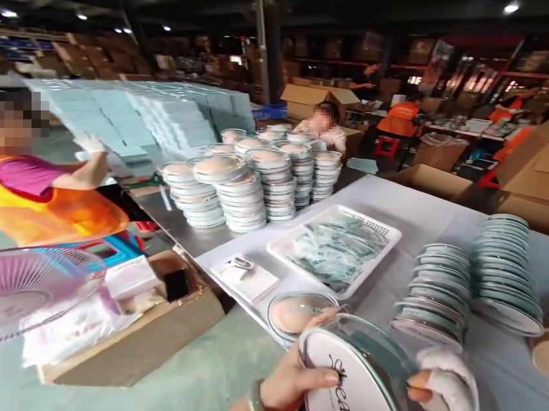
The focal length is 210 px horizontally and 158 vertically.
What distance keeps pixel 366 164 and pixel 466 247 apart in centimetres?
110.4

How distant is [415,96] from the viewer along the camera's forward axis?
2.534 meters

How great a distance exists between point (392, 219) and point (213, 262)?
77.8cm

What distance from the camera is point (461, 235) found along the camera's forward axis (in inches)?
30.14

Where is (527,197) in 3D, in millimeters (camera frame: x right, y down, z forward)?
(1877, -67, 1165)

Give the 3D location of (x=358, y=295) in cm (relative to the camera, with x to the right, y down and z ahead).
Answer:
(26.5, 37.4, 62.6)

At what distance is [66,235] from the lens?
4.564 ft

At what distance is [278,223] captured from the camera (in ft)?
3.012

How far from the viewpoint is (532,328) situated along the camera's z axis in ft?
1.447

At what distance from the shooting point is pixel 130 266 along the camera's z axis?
3.607 ft

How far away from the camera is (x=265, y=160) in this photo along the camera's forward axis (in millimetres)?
763

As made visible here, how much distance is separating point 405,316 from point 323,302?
0.215 meters

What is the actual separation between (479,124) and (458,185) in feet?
7.223

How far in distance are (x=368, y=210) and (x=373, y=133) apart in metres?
3.223

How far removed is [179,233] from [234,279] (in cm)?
42.2

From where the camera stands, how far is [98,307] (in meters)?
0.904

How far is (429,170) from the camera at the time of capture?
176.3 centimetres

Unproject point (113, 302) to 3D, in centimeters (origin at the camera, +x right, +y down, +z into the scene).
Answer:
(-55.9, 46.3, 93.8)
